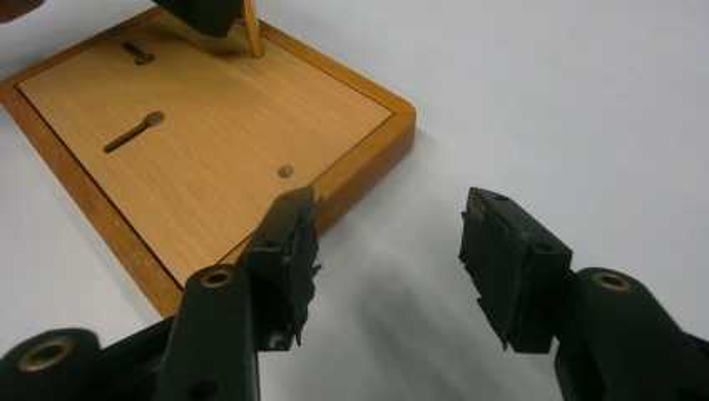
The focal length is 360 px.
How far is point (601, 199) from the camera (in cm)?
14.5
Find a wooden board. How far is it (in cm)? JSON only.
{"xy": [176, 194], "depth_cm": 13.3}
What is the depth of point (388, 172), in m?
0.159
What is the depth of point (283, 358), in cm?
11.9
